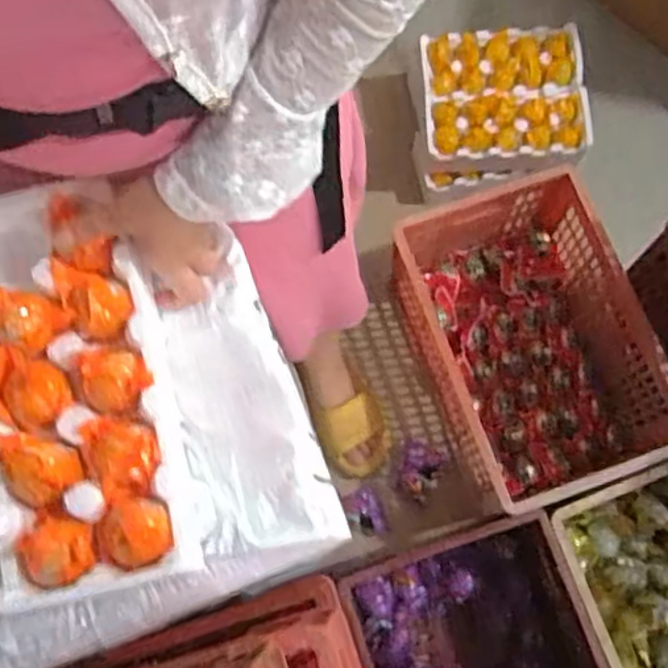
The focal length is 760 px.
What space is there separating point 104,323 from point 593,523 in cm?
84.8

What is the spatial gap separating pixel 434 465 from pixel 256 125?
0.93 meters

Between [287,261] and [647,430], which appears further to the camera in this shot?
[647,430]

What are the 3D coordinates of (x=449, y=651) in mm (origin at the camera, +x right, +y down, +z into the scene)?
(184, 499, 1178)

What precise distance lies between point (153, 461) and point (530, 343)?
933 mm

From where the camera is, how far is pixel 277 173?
49.4cm

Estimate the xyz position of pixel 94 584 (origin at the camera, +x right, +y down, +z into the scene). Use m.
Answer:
(-0.151, 0.159, 0.485)

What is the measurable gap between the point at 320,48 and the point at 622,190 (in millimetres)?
1262

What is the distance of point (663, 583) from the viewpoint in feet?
3.65

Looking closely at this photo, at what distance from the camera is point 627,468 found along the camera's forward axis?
1053mm

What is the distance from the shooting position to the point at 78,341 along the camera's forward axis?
55.2 cm

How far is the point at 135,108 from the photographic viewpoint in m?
0.44

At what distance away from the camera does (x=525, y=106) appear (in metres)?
1.35

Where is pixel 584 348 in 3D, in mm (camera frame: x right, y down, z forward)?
(436, 26, 1295)

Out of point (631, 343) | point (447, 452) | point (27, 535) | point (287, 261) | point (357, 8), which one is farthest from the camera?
point (447, 452)

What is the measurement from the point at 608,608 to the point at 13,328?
93.3cm

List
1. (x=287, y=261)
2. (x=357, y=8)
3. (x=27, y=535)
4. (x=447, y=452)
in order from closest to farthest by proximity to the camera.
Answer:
1. (x=357, y=8)
2. (x=27, y=535)
3. (x=287, y=261)
4. (x=447, y=452)

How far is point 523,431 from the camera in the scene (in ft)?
4.19

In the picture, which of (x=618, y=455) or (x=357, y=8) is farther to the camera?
(x=618, y=455)

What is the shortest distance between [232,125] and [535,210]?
0.94m

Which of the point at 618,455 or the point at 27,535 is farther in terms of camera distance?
the point at 618,455

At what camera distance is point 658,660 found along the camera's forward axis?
1.09 m

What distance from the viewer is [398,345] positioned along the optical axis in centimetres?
137.2
